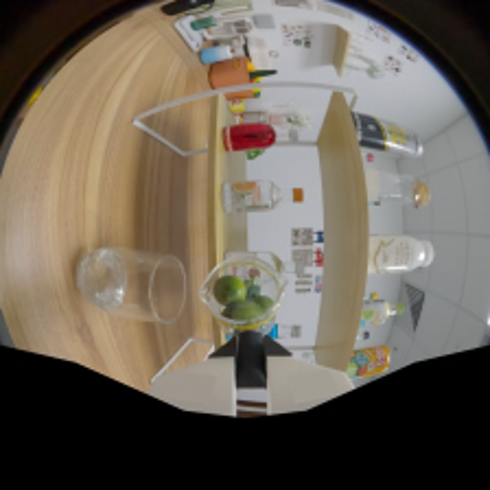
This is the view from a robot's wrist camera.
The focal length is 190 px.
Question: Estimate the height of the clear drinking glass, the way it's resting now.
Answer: 13.6 centimeters

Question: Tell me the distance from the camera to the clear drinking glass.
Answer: 13.2 centimeters

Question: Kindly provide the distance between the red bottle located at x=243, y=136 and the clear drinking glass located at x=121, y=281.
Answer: 21.5 centimeters

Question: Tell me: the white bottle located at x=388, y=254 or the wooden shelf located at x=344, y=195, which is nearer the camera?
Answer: the white bottle

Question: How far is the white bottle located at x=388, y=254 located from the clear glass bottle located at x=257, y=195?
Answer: 17.8 centimeters

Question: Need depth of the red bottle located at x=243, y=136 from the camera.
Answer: 21.7 centimeters

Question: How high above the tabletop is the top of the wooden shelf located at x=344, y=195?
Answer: 32.1 centimeters

